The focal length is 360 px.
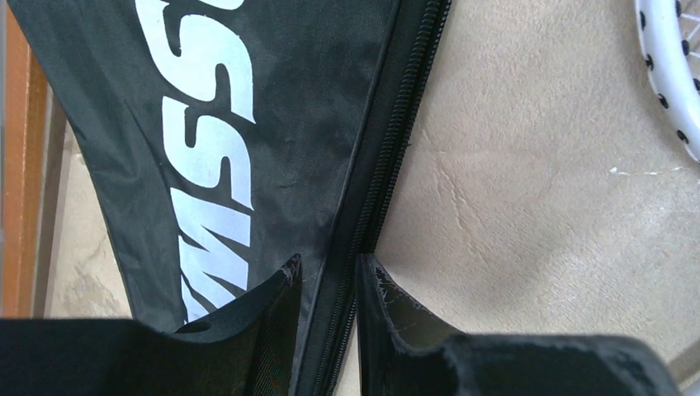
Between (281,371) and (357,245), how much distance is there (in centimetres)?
6.4

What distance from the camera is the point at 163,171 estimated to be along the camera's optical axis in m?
0.188

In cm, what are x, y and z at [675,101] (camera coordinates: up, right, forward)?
(2.5, 8.1, 8.9)

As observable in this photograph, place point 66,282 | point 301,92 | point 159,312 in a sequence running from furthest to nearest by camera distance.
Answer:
point 66,282 → point 159,312 → point 301,92

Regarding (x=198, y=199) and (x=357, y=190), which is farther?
(x=198, y=199)

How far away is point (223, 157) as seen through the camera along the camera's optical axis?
0.168 m

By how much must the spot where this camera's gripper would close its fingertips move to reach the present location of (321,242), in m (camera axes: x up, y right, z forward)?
(0.007, -0.007, 0.009)

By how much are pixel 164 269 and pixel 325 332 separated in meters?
0.114

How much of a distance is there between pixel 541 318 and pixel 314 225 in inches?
3.78

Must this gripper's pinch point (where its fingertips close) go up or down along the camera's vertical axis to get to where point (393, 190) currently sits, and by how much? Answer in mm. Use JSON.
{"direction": "up", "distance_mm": 29}

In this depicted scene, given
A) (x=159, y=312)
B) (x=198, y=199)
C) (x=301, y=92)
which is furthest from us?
(x=159, y=312)

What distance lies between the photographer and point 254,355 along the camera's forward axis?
66 mm

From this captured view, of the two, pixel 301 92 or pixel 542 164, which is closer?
pixel 542 164

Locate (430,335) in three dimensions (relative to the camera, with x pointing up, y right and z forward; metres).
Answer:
(-0.027, 0.015, 0.072)

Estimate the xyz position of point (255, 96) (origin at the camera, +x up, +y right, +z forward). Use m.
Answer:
(0.044, -0.042, 0.149)

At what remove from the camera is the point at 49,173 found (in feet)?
0.723

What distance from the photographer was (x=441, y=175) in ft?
0.426

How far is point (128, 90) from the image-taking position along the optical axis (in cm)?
17.7

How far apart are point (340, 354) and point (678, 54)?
0.538 ft

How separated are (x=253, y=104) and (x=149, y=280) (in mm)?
146

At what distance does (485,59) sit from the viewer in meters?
0.112

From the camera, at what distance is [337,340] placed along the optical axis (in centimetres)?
16.8

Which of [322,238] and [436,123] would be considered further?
[322,238]

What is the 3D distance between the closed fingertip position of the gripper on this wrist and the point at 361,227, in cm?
1.8

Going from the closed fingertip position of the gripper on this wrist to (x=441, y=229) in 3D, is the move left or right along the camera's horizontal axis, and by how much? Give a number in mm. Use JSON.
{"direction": "right", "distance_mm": 41}

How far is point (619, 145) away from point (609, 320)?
6.1cm

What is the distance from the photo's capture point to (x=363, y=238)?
147mm
